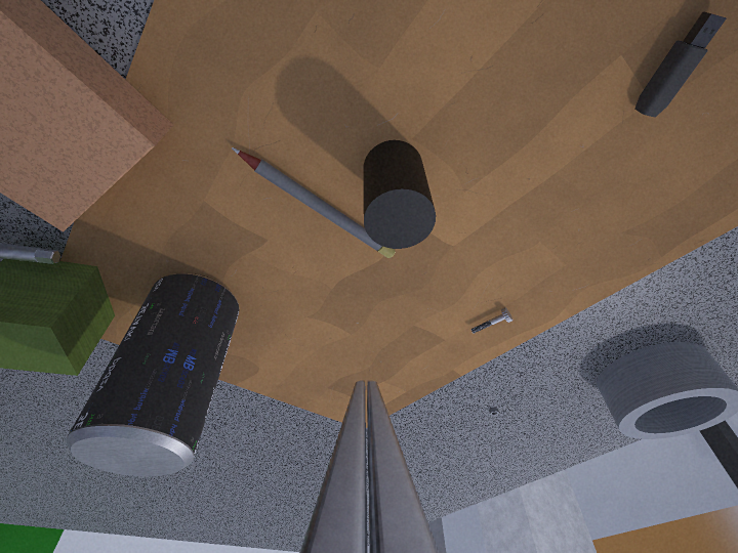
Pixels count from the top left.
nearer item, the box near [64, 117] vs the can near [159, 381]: The box.
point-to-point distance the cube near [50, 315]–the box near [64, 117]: 13.3 cm.
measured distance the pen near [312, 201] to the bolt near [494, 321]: 18.3 cm.
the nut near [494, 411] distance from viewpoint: 43.1 cm.
